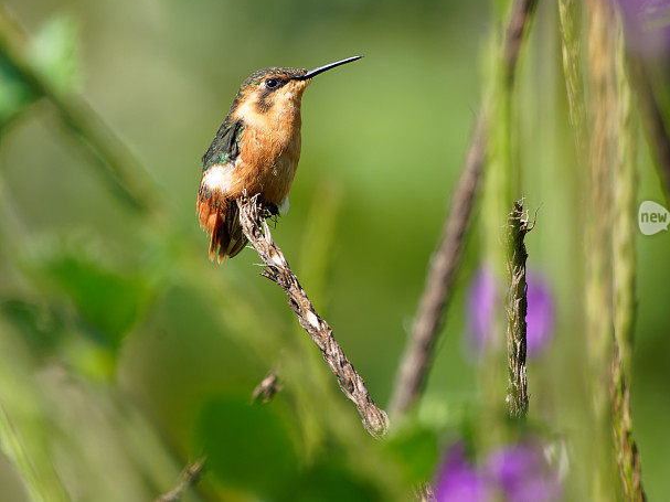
> Along the camera's optical axis, how much farther is the hummingbird seen at (254, 153) than point (80, 290) (centimeters)? Answer in a sentence.
The distance from the camera to the hummingbird seen at (254, 153) exceeds that to point (80, 290) by 17.0 cm.
> What depth does the camera see the dried plant stem seen at (440, 278) at (centimeters)? Answer in a sentence.
In camera coordinates, the dried plant stem seen at (440, 278) has a depth of 38.9 cm.
> Point (601, 79) — depth (centimeters)? Tell me briefly.
Measured from the camera, point (601, 79) is 31.5 cm away.
> Next, the distance between the dried plant stem seen at (440, 278) and the hummingbird seen at (254, 153). Use centimeters. Answer in a sentence.
The 3D distance between the dried plant stem seen at (440, 278) and the hummingbird seen at (254, 153) comes to 7.6 cm.
> From the camera, how far is point (94, 340) (centimeters)? Answer in a sentence.
Relative to the camera, point (94, 340) sits at a depth of 25.6 cm.
